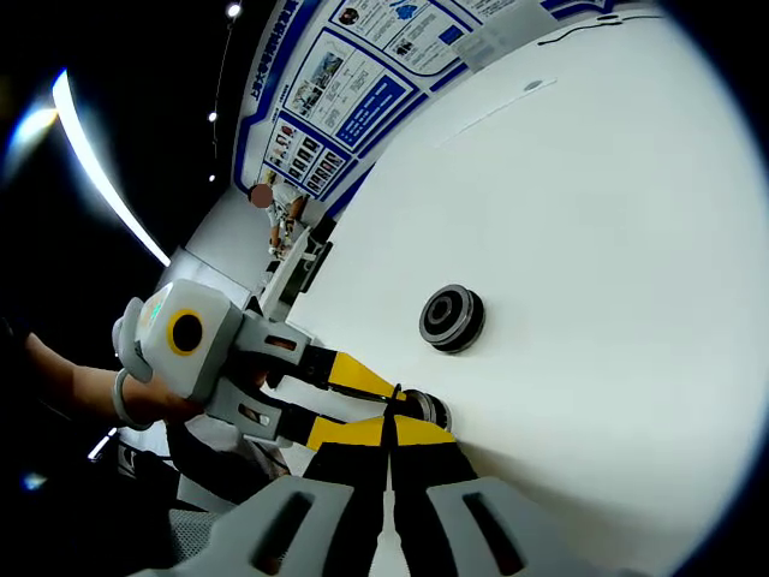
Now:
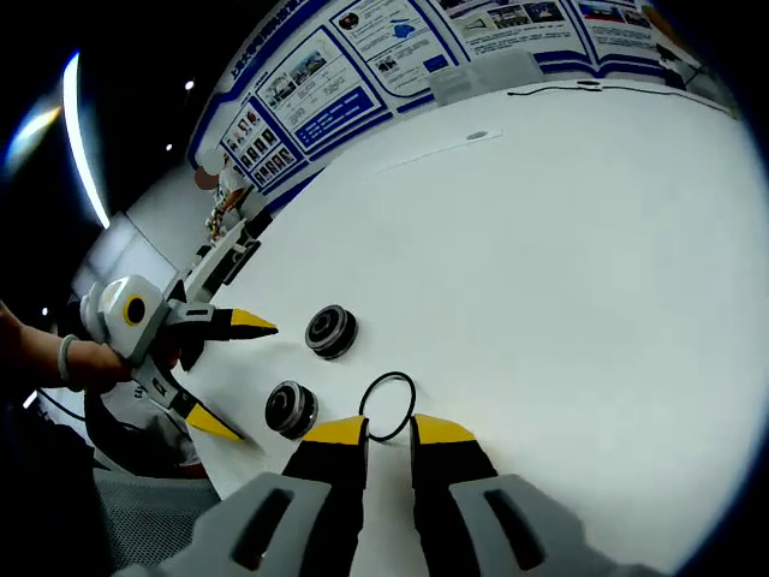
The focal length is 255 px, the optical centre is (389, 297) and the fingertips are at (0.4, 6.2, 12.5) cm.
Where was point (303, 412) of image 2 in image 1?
[438, 424]
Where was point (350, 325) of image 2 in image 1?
[477, 308]
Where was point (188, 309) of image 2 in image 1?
[266, 326]
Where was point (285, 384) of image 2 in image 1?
[409, 395]
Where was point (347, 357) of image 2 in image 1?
[477, 348]
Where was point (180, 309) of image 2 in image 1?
[254, 323]
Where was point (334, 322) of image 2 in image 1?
[458, 307]
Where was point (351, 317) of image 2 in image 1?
[476, 299]
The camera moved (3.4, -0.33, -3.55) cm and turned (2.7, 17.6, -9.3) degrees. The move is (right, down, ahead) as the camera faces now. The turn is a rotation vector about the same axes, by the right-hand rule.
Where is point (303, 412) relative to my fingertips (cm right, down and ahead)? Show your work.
Match in image 1: (438, 424)
Lens distortion: too large to triangulate
Depth by eye ≈ 15.4 cm
Right of the camera ≈ -5.8 cm
Down from the camera ≈ 7.9 cm
From the fingertips = (right, down, depth) - fingertips = (-5.8, 7.9, 15.4) - (0.4, 6.2, 12.5) = (-6.2, 1.7, 2.9) cm
If I closed now, would that point be between the fingertips? no
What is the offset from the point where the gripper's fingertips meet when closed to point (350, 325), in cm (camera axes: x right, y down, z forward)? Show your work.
Match in image 1: (477, 308)
Lens distortion: too large to triangulate
Depth by eye ≈ 19.2 cm
Right of the camera = (x - centre x) × depth / focal length = (350 - 389) × 19.2 / 255 = -2.9 cm
Down from the camera = (y - centre y) × depth / focal length = (325 - 297) × 19.2 / 255 = 2.1 cm
From the fingertips = (right, down, depth) - fingertips = (-2.9, 2.1, 19.2) - (0.4, 6.2, 12.5) = (-3.3, -4.1, 6.7) cm
If I closed now, would that point be between the fingertips? no
